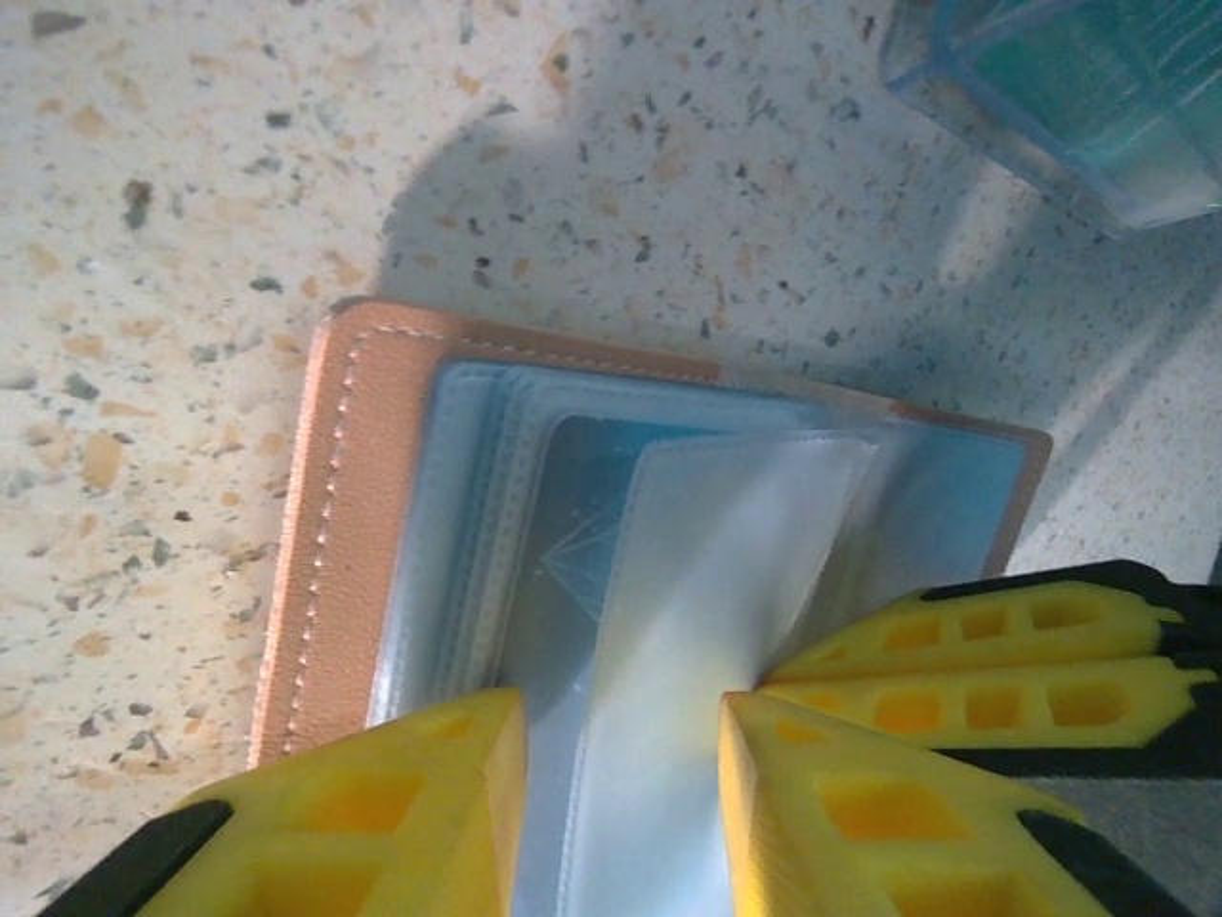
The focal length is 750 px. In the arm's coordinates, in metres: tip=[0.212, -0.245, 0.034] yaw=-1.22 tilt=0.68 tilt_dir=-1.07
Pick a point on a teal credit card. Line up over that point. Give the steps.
Teal credit card: at (564, 554)
Spot straight below the gripper: (564, 679)
Gap right in the picture ≈ 0.001 m
Gap up in the picture ≈ 0.019 m
Picture right, in the arm's axes = (cos(yaw), sin(yaw)) = (cos(-1.22), sin(-1.22)) = (0.344, -0.939)
Picture up, in the arm's axes = (-sin(yaw), cos(yaw)) = (0.939, 0.344)
Move = gap right × picture right + gap up × picture up = 0.001 × (0.344, -0.939) + 0.019 × (0.939, 0.344) = (0.018, 0.006) m
Target = tip + move = (0.212, -0.245) + (0.018, 0.006) = (0.230, -0.239) m
Distance to move = √(0.018² + 0.006²) = 0.019 m
Lined up already (within 0.02 m)? 0.019 < 0.02, so yes
